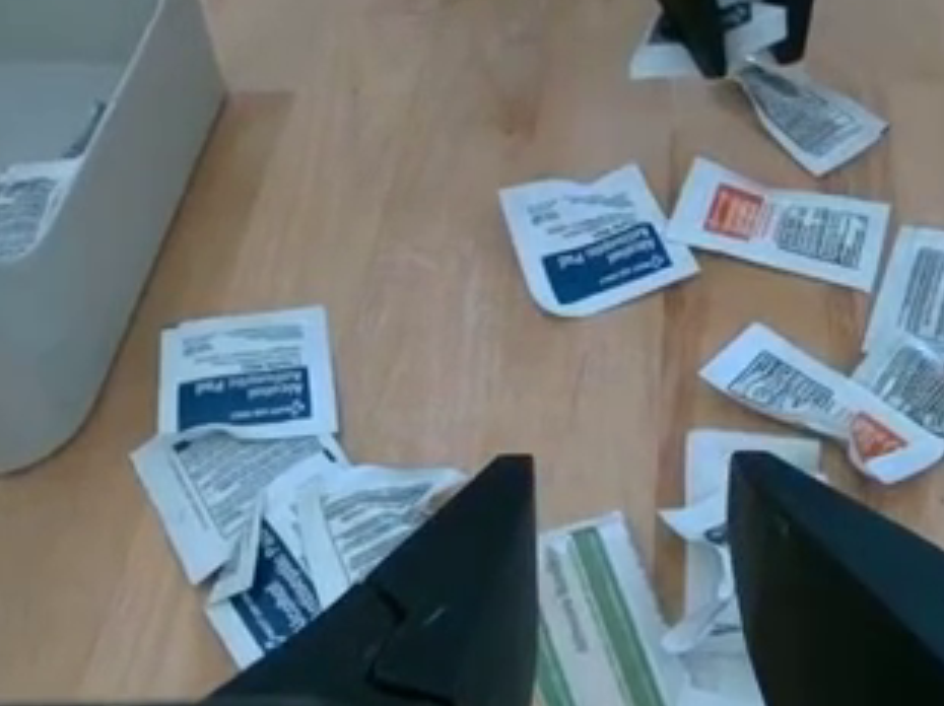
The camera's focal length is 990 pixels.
Operator: With respect to the white printed packet at (601, 260), what is the relative position of the green-striped strip at (589, 546) along the camera's left/right, up/down and forward/back axes? I need it in cm.
Robot: Left: 0.7 centimetres; down: 7.5 centimetres; back: 5.5 centimetres.
Operator: Does the width of the white printed packet fall short of 8 centimetres? Write 1 for yes and 0 for no.
Robot: 1
